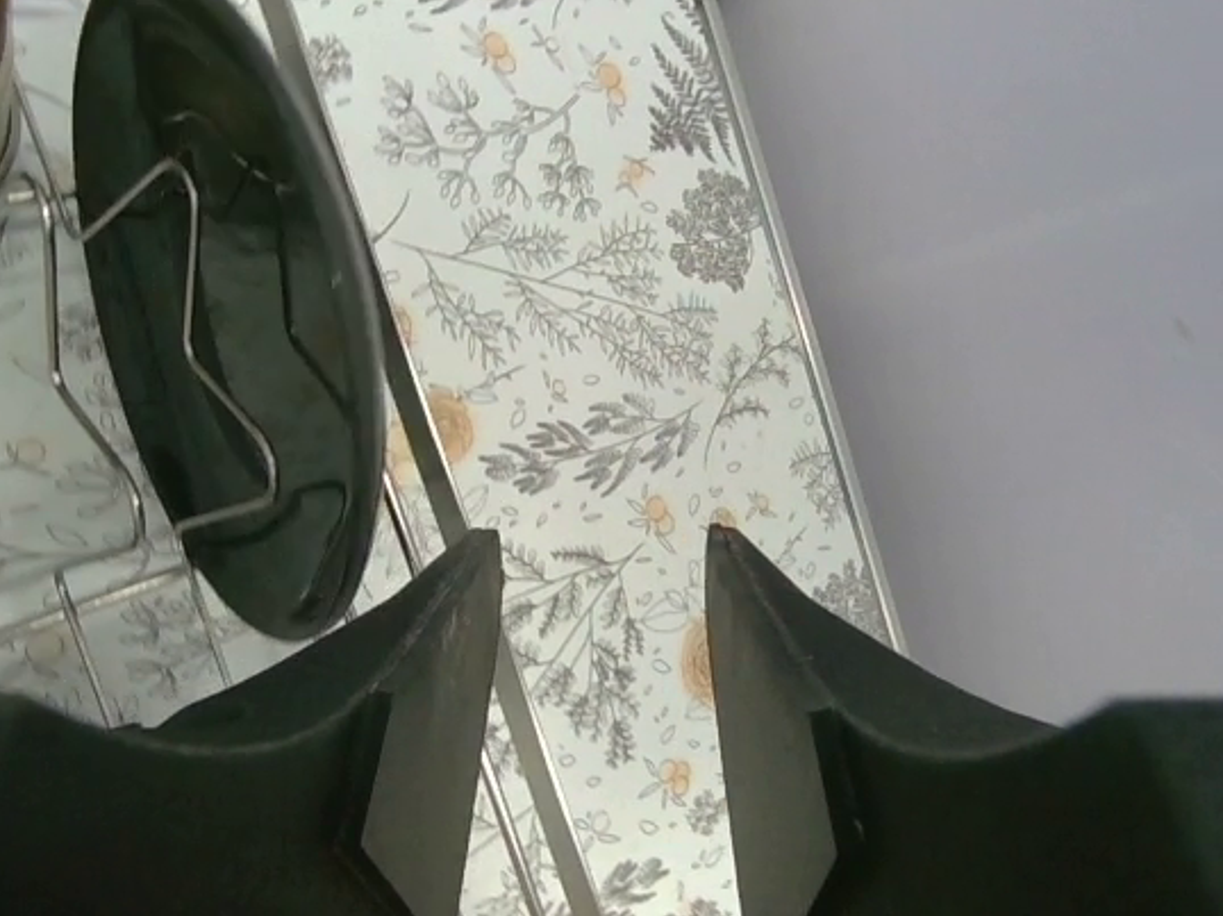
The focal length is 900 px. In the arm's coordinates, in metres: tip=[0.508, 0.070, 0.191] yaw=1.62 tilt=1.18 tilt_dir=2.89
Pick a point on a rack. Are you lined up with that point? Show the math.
Rack: at (35, 196)
Where the gripper would land if it went straight down: (299, 584)
Error right in the picture ~ -0.086 m
Error up in the picture ~ 0.108 m
Picture right, in the arm's axes = (cos(yaw), sin(yaw)) = (cos(1.62), sin(1.62)) = (-0.049, 0.999)
Picture up, in the arm's axes = (-sin(yaw), cos(yaw)) = (-0.999, -0.049)
Move = error right * picture right + error up * picture up = -0.086 * (-0.049, 0.999) + 0.108 * (-0.999, -0.049) = (-0.104, -0.091) m
Goal = tip + move = (0.508, 0.070) + (-0.104, -0.091) = (0.404, -0.021) m
Length of the move = sqrt((-0.104)**2 + (-0.091)**2) = 0.138 m
Lined up (within 0.02 m)? 0.138 >= 0.02, so no
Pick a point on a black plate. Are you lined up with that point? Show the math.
Black plate: at (178, 78)
Where the gripper would land if it went straight down: (299, 584)
Error right in the picture ~ -0.063 m
Error up in the picture ~ 0.102 m
Picture right, in the arm's axes = (cos(yaw), sin(yaw)) = (cos(1.62), sin(1.62)) = (-0.049, 0.999)
Picture up, in the arm's axes = (-sin(yaw), cos(yaw)) = (-0.999, -0.049)
Move = error right * picture right + error up * picture up = -0.063 * (-0.049, 0.999) + 0.102 * (-0.999, -0.049) = (-0.099, -0.068) m
Goal = tip + move = (0.508, 0.070) + (-0.099, -0.068) = (0.409, 0.002) m
Length of the move = sqrt((-0.099)**2 + (-0.068)**2) = 0.120 m
Lined up (within 0.02 m)? 0.120 >= 0.02, so no
